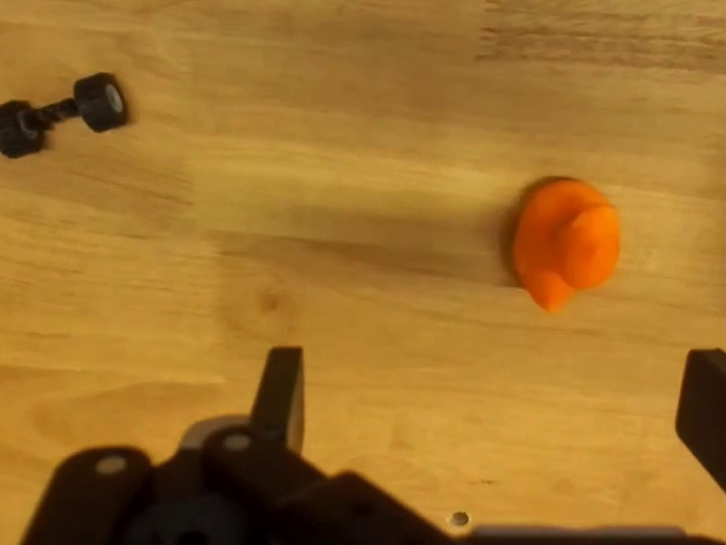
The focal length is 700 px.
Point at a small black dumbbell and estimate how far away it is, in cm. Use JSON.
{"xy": [17, 123], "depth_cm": 27.8}
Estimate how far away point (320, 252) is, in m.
0.307
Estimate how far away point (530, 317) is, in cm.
31.6
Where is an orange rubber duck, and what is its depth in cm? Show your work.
Location: (568, 228)
Endpoints: (514, 268), (614, 209)
Span in the image = √((614 - 514)² + (268 - 209)²) = 116 px
Physical span ≈ 4.7 cm
Depth = focal length × physical span / span in the image = 700 × 4.7 / 116 = 28.4 cm
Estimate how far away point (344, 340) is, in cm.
32.4
